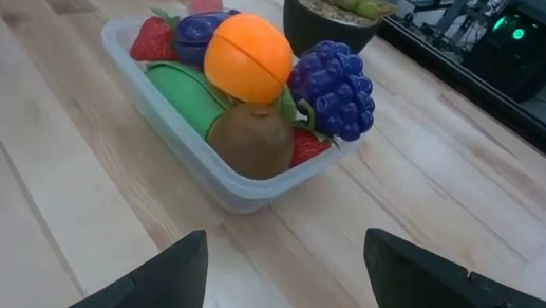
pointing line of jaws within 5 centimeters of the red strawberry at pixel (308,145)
yes
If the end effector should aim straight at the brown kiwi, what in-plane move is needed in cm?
left by 1.3 centimeters and up by 1.4 centimeters
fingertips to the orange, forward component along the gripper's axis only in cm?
approx. 10.6 centimeters
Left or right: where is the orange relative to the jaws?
left
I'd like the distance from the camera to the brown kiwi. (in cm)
approx. 18.5 centimeters
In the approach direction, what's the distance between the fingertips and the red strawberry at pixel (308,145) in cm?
approx. 10.8 centimeters
